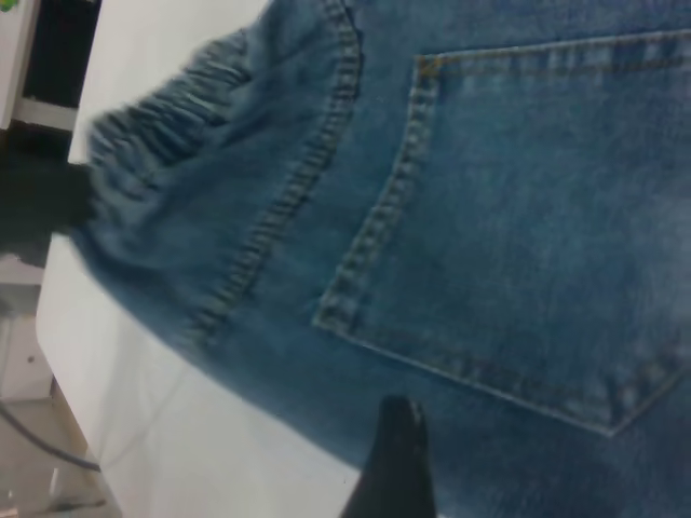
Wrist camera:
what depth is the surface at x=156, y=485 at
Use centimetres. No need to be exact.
Maybe 41cm.
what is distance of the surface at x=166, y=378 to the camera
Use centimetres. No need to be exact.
Somewhere near 41cm.
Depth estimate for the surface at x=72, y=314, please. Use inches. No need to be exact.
Depth: 21in.
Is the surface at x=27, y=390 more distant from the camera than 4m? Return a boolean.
False
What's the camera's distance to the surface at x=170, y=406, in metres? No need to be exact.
0.41m, roughly.
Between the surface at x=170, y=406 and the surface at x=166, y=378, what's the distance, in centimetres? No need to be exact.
Estimated: 2cm.
